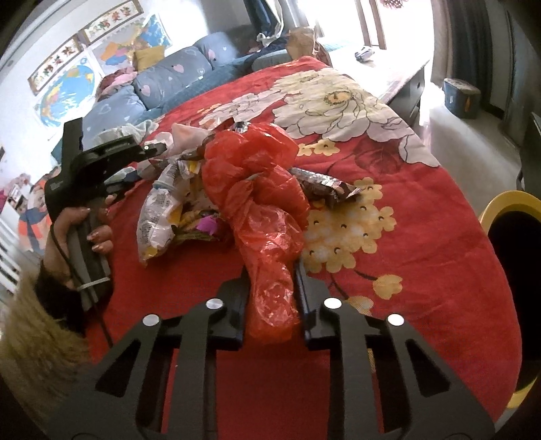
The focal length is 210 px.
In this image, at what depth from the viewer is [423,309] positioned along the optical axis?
0.079 m

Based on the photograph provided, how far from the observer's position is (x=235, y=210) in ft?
0.383

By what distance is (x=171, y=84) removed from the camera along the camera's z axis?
189.2 centimetres

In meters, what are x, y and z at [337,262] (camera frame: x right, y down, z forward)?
(0.040, 0.027, 0.116)

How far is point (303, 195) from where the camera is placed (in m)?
0.124

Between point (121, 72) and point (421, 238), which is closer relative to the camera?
point (421, 238)

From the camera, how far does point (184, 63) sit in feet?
6.170

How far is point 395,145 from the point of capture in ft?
0.507

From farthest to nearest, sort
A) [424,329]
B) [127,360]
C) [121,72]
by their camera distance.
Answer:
1. [121,72]
2. [424,329]
3. [127,360]

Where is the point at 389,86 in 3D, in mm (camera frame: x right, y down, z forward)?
(436, -474, 565)

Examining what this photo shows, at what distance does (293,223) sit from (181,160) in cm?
12.2

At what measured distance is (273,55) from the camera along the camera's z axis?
4.706 feet

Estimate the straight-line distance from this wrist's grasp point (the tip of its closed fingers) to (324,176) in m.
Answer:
0.077

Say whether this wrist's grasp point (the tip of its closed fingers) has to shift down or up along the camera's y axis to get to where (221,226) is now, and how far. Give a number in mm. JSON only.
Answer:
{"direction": "up", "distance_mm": 29}

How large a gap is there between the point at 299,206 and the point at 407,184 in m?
0.087

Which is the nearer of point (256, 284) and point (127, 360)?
point (127, 360)

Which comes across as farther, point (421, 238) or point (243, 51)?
point (243, 51)

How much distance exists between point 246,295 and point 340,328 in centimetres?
4.4

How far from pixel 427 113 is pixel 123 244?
1728 millimetres

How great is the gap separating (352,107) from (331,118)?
0.033m

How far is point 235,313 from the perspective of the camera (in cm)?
7.6

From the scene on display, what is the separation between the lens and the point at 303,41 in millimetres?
691

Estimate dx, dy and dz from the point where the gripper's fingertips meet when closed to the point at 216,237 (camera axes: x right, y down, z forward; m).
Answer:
(-0.039, -0.021, 0.015)

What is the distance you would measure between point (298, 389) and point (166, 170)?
190mm

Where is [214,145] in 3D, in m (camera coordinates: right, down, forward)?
(-0.035, -0.044, 0.123)

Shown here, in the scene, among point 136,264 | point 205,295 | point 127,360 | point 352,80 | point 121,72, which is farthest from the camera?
point 121,72

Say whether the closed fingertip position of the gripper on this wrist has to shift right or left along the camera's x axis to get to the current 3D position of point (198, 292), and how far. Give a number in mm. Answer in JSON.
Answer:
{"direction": "left", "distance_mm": 51}
